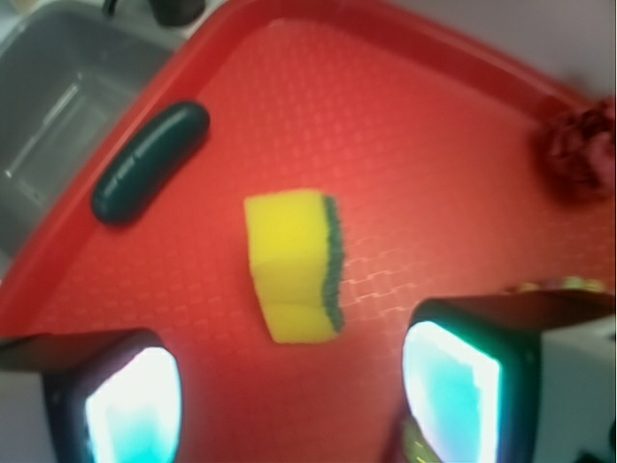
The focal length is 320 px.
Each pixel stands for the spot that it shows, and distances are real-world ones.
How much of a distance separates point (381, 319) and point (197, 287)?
0.271 ft

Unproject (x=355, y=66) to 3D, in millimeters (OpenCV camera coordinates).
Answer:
(35, -94, 173)

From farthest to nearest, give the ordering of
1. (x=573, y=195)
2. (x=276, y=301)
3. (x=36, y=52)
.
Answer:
(x=36, y=52) → (x=573, y=195) → (x=276, y=301)

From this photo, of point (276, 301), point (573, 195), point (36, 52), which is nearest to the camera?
point (276, 301)

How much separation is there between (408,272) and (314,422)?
2.94 inches

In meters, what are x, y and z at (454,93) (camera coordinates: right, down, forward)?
(0.087, -0.077, 0.166)

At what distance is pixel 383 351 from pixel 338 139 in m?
0.103

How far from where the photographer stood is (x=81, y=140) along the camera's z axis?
0.178 metres

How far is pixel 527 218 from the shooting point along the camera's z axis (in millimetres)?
145

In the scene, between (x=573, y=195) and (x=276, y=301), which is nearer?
(x=276, y=301)

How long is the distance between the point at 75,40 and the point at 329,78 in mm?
180

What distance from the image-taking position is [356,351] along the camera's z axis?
0.436 ft

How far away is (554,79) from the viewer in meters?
0.150

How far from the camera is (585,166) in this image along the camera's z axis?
0.126m

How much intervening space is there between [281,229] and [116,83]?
0.555 feet

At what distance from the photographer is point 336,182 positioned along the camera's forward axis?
0.507ft

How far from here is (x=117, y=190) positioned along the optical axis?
0.142 meters

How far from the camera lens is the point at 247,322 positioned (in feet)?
0.453

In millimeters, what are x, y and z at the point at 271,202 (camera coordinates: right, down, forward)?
(-7, -10, 96)

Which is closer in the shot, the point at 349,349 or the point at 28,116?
the point at 349,349

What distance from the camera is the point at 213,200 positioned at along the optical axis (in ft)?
0.509

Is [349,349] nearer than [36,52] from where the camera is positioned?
Yes

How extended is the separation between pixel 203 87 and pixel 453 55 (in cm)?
13.6
